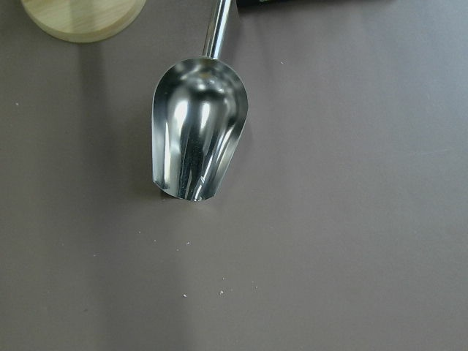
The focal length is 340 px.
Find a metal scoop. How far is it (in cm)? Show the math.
Position in the image: (200, 96)
Endpoints: (153, 100), (246, 100)
Span in the image = 246 - 153 = 93 px
Real span ≈ 9.4 cm
Depth = focal length × real span / span in the image = 340 × 9.4 / 93 = 34.4 cm
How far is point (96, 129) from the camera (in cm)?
37.9
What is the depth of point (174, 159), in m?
0.353
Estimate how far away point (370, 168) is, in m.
0.379
